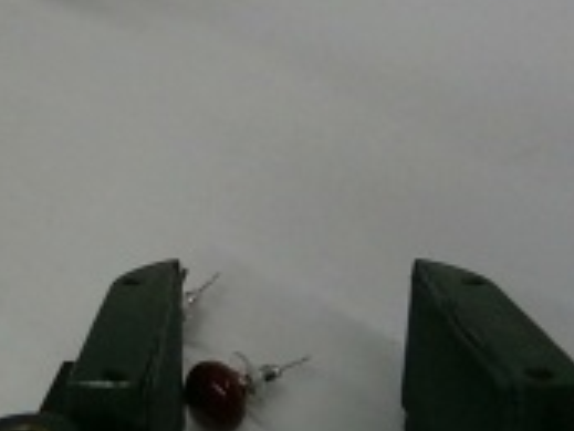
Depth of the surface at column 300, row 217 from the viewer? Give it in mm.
135 millimetres
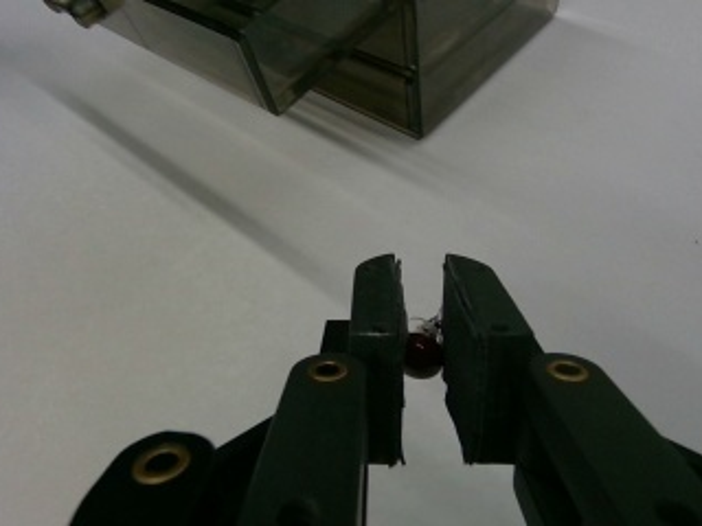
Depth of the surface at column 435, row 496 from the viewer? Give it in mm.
148 millimetres
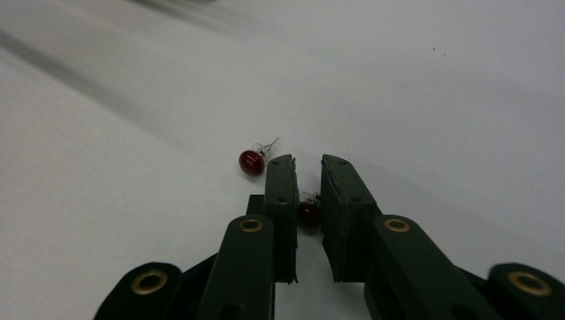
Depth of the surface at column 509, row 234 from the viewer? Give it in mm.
101 millimetres
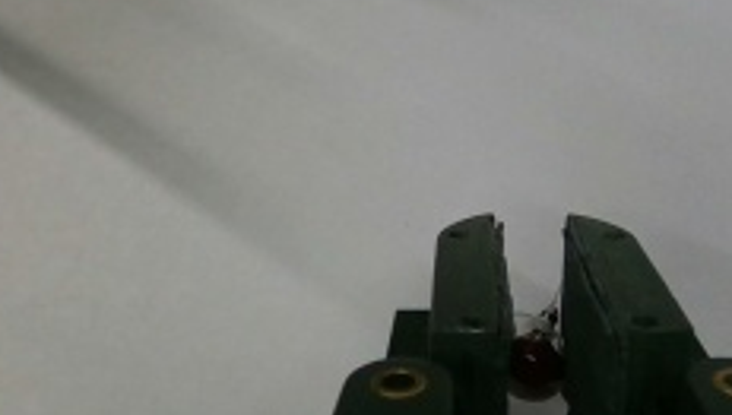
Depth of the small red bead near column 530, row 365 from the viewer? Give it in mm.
88 millimetres
